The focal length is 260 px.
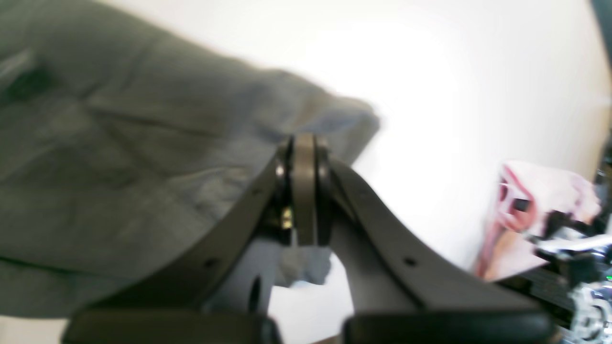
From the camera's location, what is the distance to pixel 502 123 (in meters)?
0.40

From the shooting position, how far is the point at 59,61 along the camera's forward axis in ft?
0.38

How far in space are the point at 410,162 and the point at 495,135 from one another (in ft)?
0.68

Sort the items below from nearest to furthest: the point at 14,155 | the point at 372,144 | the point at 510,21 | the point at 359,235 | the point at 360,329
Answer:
the point at 360,329 < the point at 359,235 < the point at 14,155 < the point at 372,144 < the point at 510,21

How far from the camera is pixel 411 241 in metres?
0.07

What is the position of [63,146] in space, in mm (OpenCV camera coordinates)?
(-119, -13, 127)

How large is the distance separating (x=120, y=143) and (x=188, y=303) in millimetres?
125

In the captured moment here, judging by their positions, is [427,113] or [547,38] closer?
[427,113]

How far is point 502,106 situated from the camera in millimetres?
391

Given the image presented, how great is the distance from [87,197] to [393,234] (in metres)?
0.15

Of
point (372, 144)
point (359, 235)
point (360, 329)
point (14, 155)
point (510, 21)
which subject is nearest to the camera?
point (360, 329)

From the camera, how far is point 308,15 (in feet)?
0.60

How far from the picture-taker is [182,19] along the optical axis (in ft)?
0.46

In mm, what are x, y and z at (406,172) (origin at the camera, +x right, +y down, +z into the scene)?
(109, 0, 286)

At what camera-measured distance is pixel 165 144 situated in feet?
0.49

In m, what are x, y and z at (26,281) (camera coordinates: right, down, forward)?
(-0.138, 0.054, 0.126)

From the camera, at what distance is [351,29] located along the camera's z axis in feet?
0.68

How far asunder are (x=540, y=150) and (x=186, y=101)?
0.66 meters

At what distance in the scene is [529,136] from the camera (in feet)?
1.55

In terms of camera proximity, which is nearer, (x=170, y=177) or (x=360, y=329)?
(x=360, y=329)

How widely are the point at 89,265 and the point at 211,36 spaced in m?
0.14

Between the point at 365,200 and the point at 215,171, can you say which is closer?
the point at 365,200
